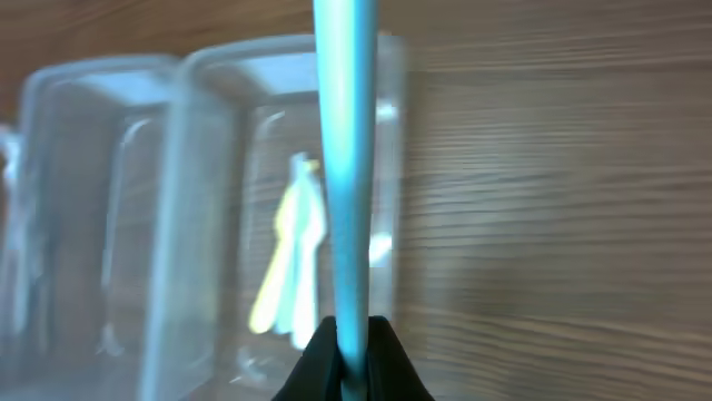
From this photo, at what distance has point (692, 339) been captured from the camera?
10.31 inches

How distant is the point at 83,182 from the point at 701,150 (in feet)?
1.945

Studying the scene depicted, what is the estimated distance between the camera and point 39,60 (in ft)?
1.663

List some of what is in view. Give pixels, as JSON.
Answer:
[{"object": "light blue utensil", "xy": [346, 167]}]

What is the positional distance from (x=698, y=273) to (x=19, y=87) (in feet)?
2.637

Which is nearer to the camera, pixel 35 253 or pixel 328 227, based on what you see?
pixel 328 227

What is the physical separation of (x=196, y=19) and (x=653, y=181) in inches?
19.42

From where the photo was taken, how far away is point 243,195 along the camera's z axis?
1.265 feet

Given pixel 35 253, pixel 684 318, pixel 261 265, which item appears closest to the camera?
pixel 684 318

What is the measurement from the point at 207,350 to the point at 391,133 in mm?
294

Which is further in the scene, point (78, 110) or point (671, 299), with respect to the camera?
point (78, 110)

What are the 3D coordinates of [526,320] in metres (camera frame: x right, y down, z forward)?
(0.143, 0.099, 0.295)

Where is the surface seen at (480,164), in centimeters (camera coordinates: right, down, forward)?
(11.2, -3.1, 31.9)

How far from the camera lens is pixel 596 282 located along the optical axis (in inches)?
11.15

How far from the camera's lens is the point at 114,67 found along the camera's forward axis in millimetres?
335

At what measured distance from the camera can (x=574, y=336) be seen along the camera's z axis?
0.930 feet

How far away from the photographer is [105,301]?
426 millimetres

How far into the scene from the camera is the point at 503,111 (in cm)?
31.7
